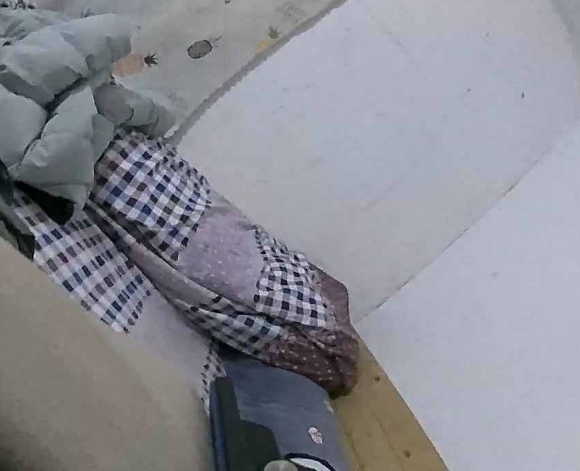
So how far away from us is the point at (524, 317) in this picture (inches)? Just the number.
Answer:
45.6
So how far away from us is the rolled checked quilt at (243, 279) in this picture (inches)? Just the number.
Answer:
44.8
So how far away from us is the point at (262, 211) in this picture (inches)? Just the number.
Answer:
62.7
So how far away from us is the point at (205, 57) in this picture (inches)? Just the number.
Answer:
57.2
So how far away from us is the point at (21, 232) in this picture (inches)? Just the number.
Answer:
22.1
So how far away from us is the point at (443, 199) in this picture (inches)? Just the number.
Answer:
67.9
